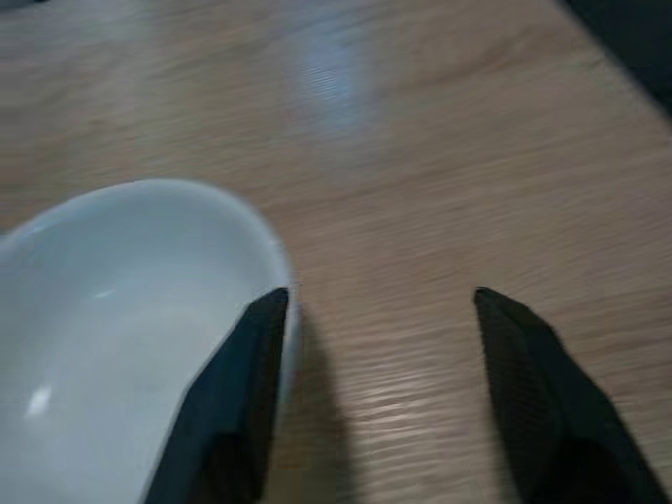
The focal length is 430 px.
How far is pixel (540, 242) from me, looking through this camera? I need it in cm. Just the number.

16.4

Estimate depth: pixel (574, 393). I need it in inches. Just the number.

2.8

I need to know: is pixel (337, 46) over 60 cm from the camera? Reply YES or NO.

NO.

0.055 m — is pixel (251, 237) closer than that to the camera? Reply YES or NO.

NO.

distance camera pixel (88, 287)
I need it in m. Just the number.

0.157

